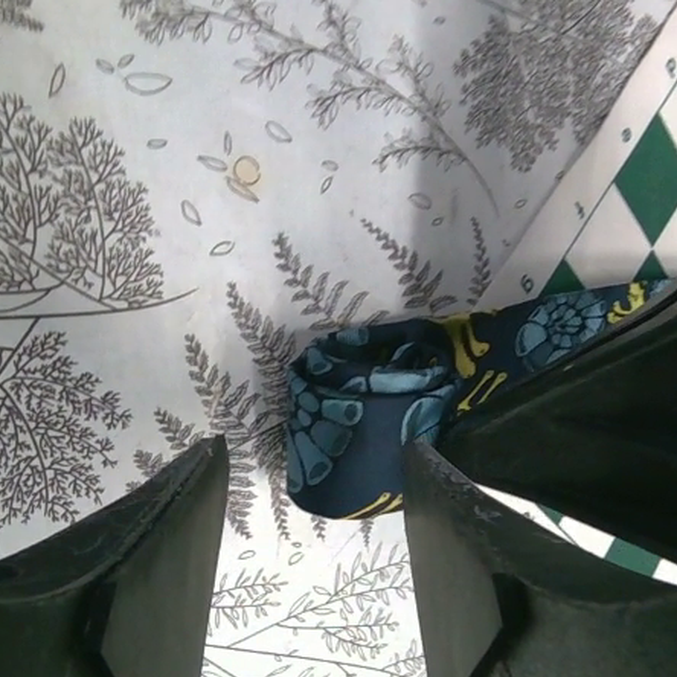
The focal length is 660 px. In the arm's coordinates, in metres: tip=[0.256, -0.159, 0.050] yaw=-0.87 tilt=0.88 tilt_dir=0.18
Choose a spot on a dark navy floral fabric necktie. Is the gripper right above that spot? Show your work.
Dark navy floral fabric necktie: pixel (391, 380)
Spot straight below the gripper: (238, 422)
Offset right in the image ≈ 0.027 m
Offset up in the image ≈ 0.014 m
Image right, in the arm's axes = (cos(yaw), sin(yaw)) = (cos(-0.87), sin(-0.87)) = (0.645, -0.764)
Image up, in the arm's axes = (-sin(yaw), cos(yaw)) = (0.764, 0.645)
Move = offset right * image right + offset up * image up = 0.027 * (0.645, -0.764) + 0.014 * (0.764, 0.645) = (0.028, -0.012) m
Goal = tip + move = (0.256, -0.159) + (0.028, -0.012) = (0.284, -0.171) m
Distance to move = sqrt(0.028^2 + (-0.012)^2) = 0.030 m
Lined up (within 0.02 m)? 0.030 >= 0.02, so no
